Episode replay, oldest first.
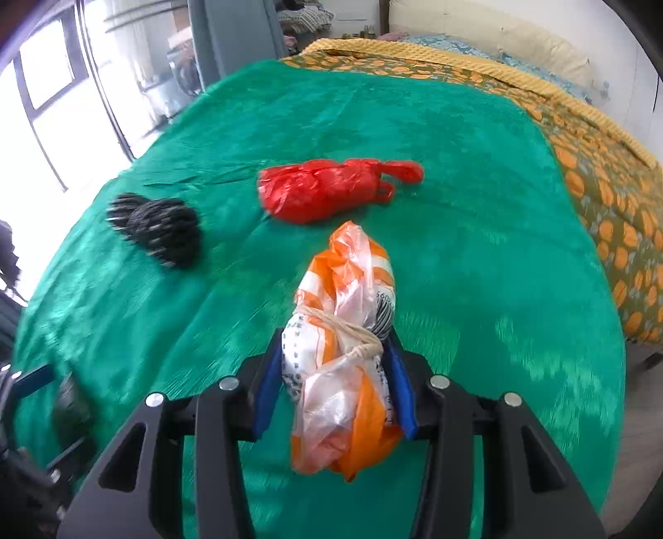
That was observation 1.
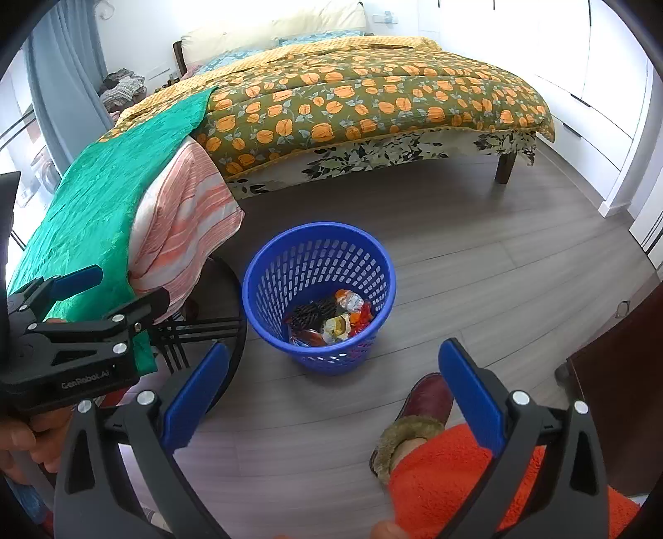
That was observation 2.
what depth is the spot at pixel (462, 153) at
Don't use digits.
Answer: Seventy-two centimetres.
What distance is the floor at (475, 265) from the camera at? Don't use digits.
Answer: Sixty-seven centimetres.
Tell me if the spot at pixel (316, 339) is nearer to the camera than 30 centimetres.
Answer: No.
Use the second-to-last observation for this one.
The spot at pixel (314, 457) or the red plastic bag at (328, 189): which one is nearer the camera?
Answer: The spot at pixel (314, 457).
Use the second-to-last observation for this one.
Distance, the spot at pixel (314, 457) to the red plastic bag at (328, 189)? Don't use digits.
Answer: Fifteen centimetres.
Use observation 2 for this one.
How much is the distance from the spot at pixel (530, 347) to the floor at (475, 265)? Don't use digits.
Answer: Twenty-nine centimetres.
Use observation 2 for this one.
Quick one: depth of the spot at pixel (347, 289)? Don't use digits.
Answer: Sixty centimetres.
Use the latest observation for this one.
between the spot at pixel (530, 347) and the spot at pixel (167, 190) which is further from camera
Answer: The spot at pixel (530, 347).
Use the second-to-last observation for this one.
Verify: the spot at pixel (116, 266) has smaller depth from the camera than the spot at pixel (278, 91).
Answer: Yes.
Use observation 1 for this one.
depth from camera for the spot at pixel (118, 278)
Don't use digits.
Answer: Seventeen centimetres.
